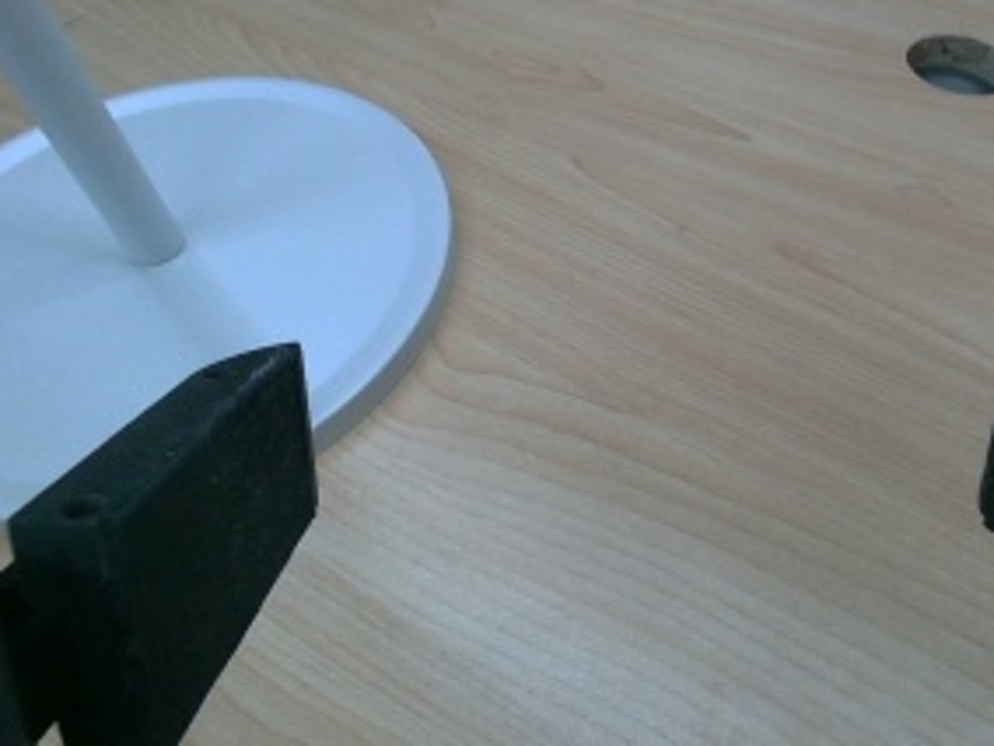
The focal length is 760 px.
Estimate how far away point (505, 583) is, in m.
0.206
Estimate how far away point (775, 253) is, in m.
0.281
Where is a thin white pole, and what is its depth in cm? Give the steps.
Position in the image: (36, 78)
Endpoints: (19, 89), (70, 52)
Size in the image = √((70 − 19)² + (89 − 52)²) = 63 px
Physical size ≈ 1.7 cm
Depth = focal length × physical size ÷ size in the image = 760 × 1.7 ÷ 63 = 20.5 cm
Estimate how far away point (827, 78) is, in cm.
34.9
